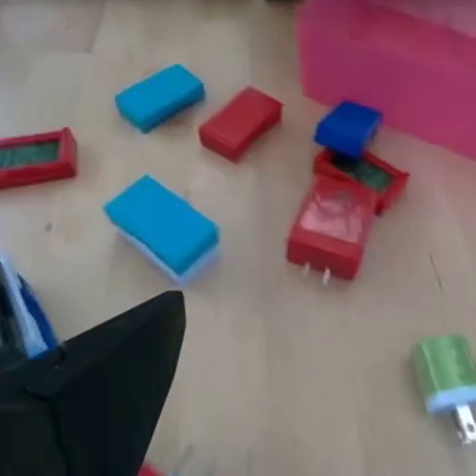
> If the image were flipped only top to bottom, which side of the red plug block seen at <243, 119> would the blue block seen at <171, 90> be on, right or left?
left
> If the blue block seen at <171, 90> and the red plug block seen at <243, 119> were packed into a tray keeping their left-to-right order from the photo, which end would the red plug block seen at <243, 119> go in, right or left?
right
